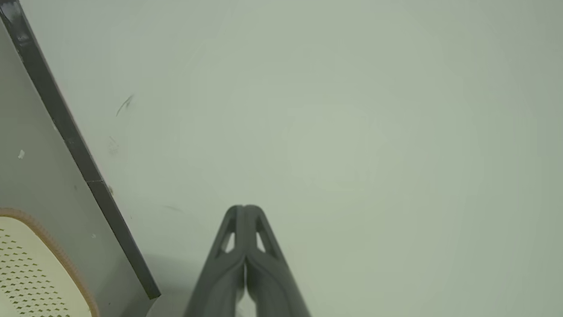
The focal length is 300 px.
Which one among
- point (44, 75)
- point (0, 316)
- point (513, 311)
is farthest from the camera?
point (513, 311)

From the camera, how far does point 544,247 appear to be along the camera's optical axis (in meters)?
0.651

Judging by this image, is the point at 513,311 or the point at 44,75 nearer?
the point at 44,75

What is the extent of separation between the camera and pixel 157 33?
0.473 meters

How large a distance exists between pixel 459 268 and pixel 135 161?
77.6 cm

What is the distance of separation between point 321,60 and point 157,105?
12.16 inches

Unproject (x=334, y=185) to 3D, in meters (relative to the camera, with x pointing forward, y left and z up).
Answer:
(0.621, -0.107, -0.057)

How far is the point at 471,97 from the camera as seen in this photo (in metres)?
0.500

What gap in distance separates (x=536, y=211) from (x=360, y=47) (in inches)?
19.13

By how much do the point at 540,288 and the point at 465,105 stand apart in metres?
0.547

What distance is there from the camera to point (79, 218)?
59.5 cm

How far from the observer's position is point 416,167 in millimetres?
577

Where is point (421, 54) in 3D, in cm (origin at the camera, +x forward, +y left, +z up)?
(47.3, -21.2, 15.7)

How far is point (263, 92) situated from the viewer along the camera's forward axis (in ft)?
1.716

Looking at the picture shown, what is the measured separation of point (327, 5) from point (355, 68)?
10.6 centimetres

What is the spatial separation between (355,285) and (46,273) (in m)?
0.686

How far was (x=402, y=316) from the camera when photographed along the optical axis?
2.718ft

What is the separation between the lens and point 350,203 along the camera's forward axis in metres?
0.640

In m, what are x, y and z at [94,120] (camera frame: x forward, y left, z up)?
(0.559, 0.379, 0.078)

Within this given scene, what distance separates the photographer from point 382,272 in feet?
2.416

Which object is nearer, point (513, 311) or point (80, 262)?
point (80, 262)

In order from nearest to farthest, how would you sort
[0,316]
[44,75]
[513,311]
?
1. [0,316]
2. [44,75]
3. [513,311]

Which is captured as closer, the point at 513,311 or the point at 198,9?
the point at 198,9
